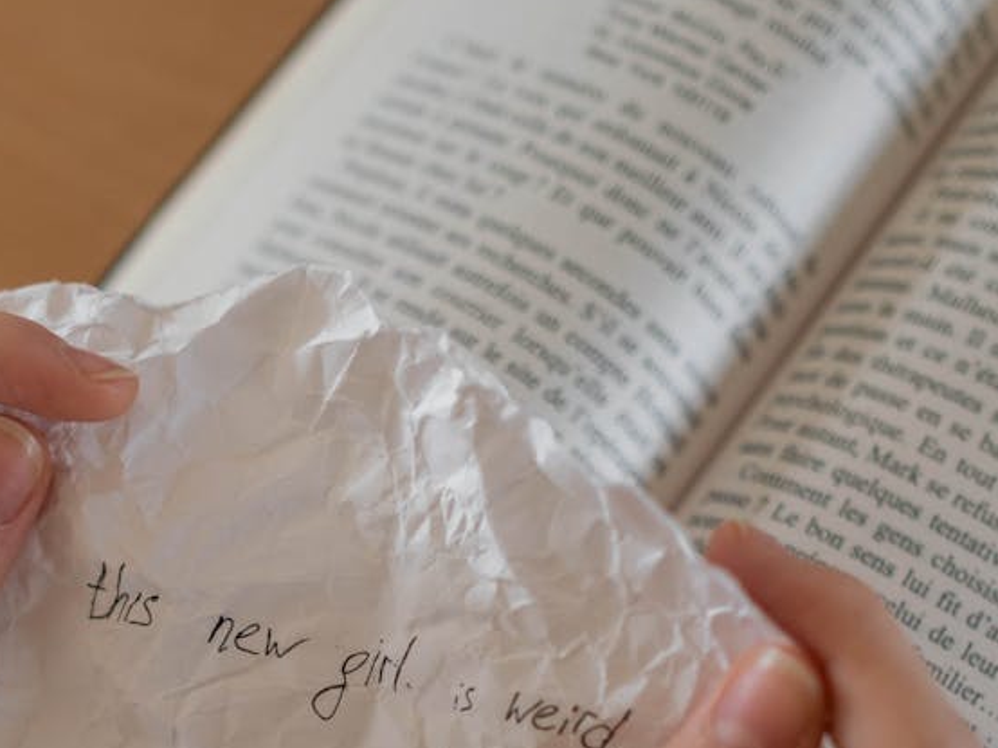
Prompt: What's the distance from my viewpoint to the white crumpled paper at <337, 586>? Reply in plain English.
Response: Maybe 371 mm.

